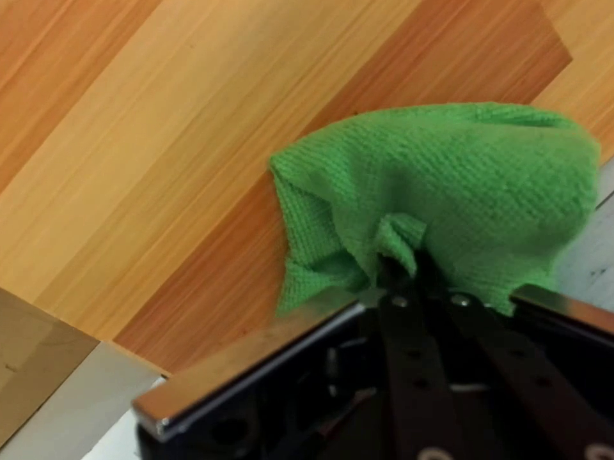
<question>Verify: the surface at <87, 64> has smaller depth from the camera than the green cloth at pixel <483, 179>.</question>
<answer>No</answer>
<question>Is the surface at <231, 315> nearer than 30 cm to the camera or not?</question>
<answer>Yes</answer>
<question>Guess how far the surface at <403, 43> is from the lens. No need to be exact. Answer in a sentence.</question>
<answer>Seen from the camera, the surface at <403, 43> lies at a depth of 16 cm.</answer>
<question>What is the depth separation between the surface at <538, 244> and the surface at <0, 250>, the farther of the two? No need to be exact. Answer in a sentence.</question>
<answer>Relative to the surface at <538, 244>, the surface at <0, 250> is further back by 3 cm.</answer>
<question>Nearer to camera: the surface at <468, 124>, or the surface at <262, 266>? Answer in a sentence.</question>
<answer>Comparing how far the surface at <468, 124> and the surface at <262, 266> are from the camera, the nearer is the surface at <468, 124>.</answer>
